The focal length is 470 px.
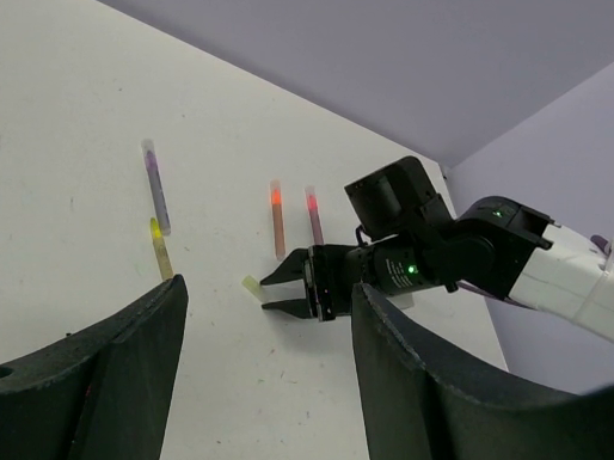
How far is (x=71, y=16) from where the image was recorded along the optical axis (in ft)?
1.831

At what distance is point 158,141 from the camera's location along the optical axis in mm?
557

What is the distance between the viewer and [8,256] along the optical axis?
0.392m

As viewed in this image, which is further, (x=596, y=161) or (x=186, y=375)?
(x=596, y=161)

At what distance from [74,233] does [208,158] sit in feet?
0.688

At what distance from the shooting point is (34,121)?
46.4cm

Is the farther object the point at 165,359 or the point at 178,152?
the point at 178,152

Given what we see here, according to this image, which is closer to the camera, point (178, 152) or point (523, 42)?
point (178, 152)

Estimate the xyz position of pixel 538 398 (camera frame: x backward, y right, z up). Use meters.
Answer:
(-0.065, 0.032, -0.023)

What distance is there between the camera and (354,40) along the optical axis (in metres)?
0.723

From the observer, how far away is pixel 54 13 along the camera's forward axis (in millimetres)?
544

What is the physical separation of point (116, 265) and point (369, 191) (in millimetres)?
255

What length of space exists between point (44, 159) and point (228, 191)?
214 millimetres

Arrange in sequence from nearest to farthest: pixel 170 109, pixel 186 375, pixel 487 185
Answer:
pixel 186 375, pixel 170 109, pixel 487 185

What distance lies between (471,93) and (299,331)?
22.46 inches

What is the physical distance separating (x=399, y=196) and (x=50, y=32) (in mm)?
443

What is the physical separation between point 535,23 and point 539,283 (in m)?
0.558

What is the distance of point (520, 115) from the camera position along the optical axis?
94.3 centimetres

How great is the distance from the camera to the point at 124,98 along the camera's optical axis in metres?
0.554

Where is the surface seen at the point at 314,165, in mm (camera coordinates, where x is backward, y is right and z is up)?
(-735, 12, 101)

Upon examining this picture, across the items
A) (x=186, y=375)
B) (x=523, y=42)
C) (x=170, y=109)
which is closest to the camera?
(x=186, y=375)

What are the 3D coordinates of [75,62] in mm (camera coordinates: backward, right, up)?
(-532, -269, 195)

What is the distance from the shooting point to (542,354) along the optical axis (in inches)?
32.78
